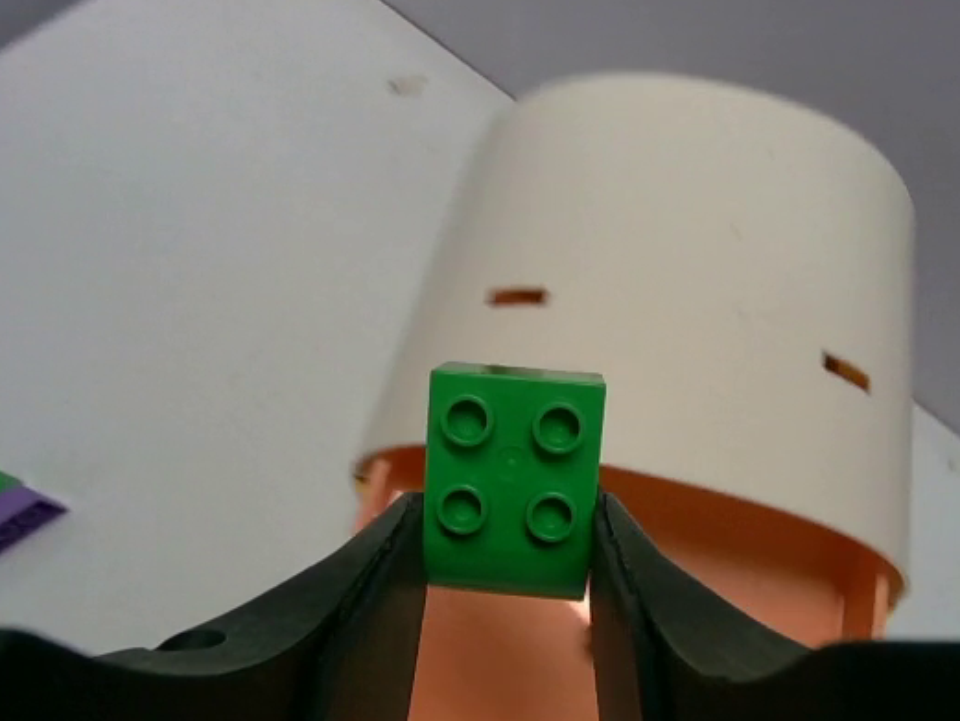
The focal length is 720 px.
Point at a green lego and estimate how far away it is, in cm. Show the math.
Pixel: (513, 441)
Endpoints: (501, 591), (519, 368)
Span in pixels = √((519 − 501)² + (591 − 368)²) = 224 px
True span ≈ 4.0 cm
Distance from the camera = focal length × true span ÷ span in pixels = 720 × 4.0 ÷ 224 = 12.9 cm
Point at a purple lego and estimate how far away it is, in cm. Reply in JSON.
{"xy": [13, 511], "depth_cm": 42.7}
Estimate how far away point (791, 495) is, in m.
0.215
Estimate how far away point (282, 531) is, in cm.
45.8
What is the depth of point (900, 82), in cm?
35.3
